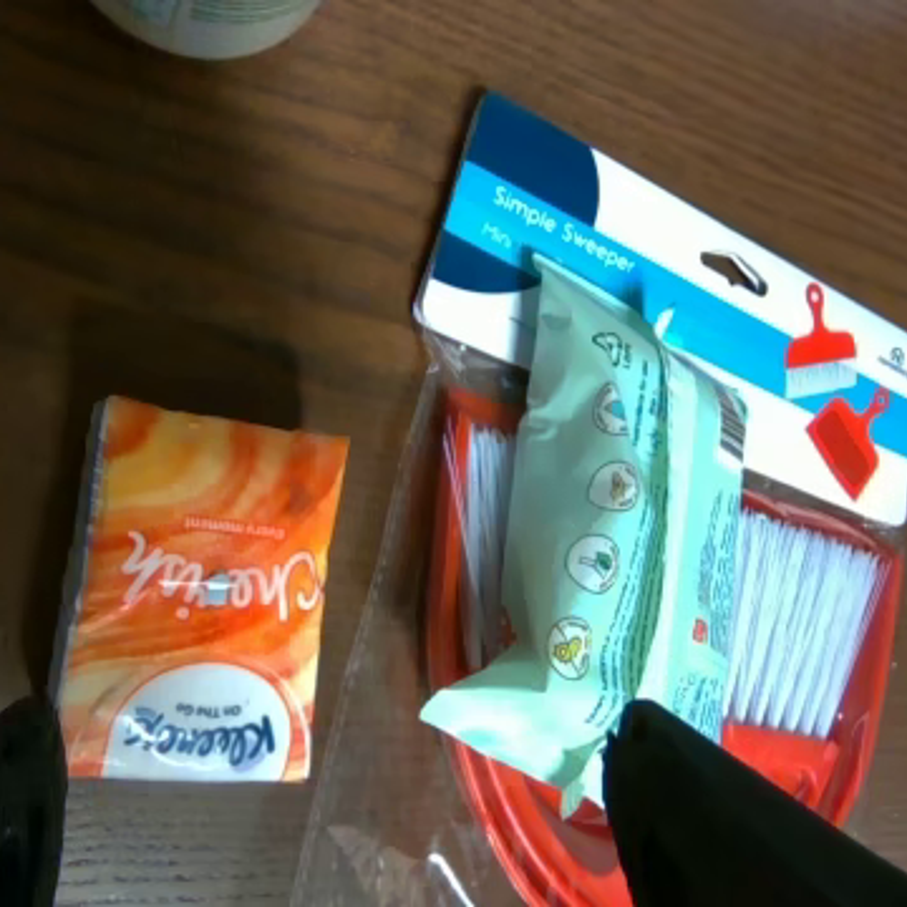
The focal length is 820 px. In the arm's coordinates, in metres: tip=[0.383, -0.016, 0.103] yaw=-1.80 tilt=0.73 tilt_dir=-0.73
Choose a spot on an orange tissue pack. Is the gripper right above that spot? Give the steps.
Orange tissue pack: at (200, 593)
Going straight down, the gripper lands at: (187, 682)
Offset right in the picture ≈ 0.001 m
Offset up in the picture ≈ 0.017 m
Picture right, in the arm's axes = (cos(yaw), sin(yaw)) = (cos(-1.80), sin(-1.80)) = (-0.227, -0.974)
Picture up, in the arm's axes = (-sin(yaw), cos(yaw)) = (0.974, -0.227)
Move = offset right × picture right + offset up × picture up = 0.001 × (-0.227, -0.974) + 0.017 × (0.974, -0.227) = (0.016, -0.005) m
Goal = tip + move = (0.383, -0.016) + (0.016, -0.005) = (0.399, -0.021) m
Length of the move = √(0.016² + (-0.005)²) = 0.017 m
Lined up (within 0.02 m)? 0.017 < 0.02, so yes
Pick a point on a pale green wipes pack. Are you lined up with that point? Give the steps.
Pale green wipes pack: at (608, 505)
Going straight down, the gripper lands at: (187, 682)
Offset right in the picture ≈ 0.090 m
Offset up in the picture ≈ 0.037 m
Picture right, in the arm's axes = (cos(yaw), sin(yaw)) = (cos(-1.80), sin(-1.80)) = (-0.227, -0.974)
Picture up, in the arm's axes = (-sin(yaw), cos(yaw)) = (0.974, -0.227)
Move = offset right × picture right + offset up × picture up = 0.090 × (-0.227, -0.974) + 0.037 × (0.974, -0.227) = (0.016, -0.096) m
Goal = tip + move = (0.383, -0.016) + (0.016, -0.096) = (0.399, -0.112) m
Length of the move = √(0.016² + (-0.096)²) = 0.097 m
Lined up (within 0.02 m)? 0.097 ≥ 0.02, so no
